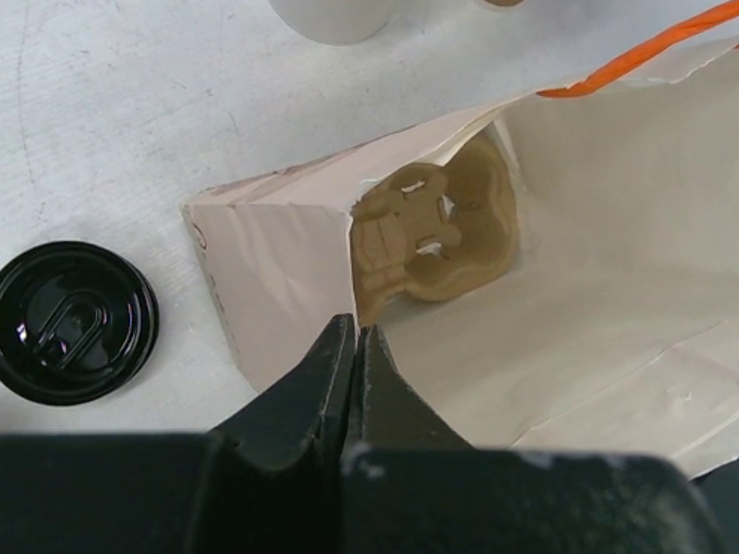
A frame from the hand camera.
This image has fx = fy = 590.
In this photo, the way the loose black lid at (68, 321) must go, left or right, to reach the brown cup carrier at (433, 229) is right.
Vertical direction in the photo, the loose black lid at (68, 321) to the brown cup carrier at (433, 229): up.
